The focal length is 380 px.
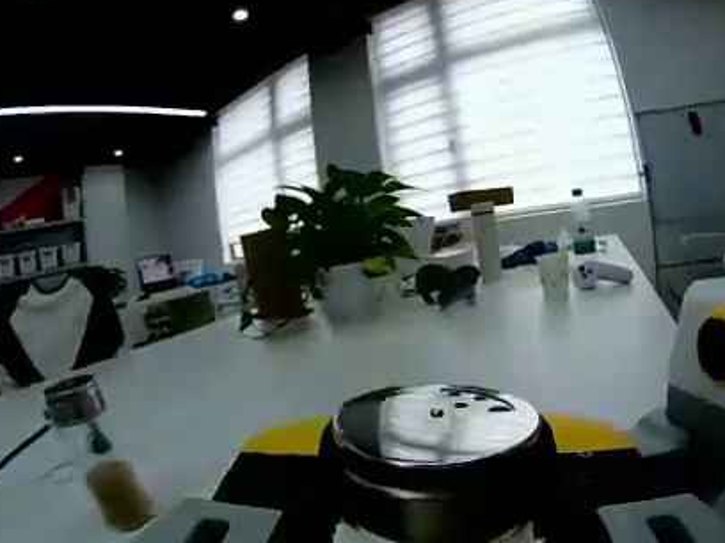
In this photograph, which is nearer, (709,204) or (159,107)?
(709,204)

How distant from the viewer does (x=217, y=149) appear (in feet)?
13.409

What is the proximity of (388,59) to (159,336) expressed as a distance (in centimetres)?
365.8

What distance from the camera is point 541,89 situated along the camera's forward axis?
6.233 ft

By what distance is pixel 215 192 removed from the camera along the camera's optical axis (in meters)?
4.159

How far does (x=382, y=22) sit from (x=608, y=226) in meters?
2.275

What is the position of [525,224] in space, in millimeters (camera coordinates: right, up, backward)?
(971, 284, -2083)

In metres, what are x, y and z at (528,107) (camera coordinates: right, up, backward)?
(0.989, 1.022, -1.975)

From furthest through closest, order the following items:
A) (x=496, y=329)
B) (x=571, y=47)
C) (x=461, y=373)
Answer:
(x=571, y=47), (x=496, y=329), (x=461, y=373)

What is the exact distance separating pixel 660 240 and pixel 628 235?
0.291m

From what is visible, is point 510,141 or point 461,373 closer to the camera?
point 461,373

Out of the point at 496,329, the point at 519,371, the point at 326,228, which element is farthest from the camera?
the point at 326,228

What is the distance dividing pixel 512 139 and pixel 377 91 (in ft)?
3.704

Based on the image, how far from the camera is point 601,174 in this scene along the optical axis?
1784 mm

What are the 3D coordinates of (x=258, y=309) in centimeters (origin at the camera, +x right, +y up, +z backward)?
(-31.0, -11.2, -107.4)

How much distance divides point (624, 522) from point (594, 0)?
2.577 metres

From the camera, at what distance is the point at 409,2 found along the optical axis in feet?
7.602

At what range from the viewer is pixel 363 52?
2593mm

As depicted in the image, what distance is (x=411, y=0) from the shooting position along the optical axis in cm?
230.1

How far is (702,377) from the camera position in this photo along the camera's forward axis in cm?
8.7

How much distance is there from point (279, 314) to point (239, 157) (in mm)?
3306

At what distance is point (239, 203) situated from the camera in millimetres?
3920

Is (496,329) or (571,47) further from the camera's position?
(571,47)
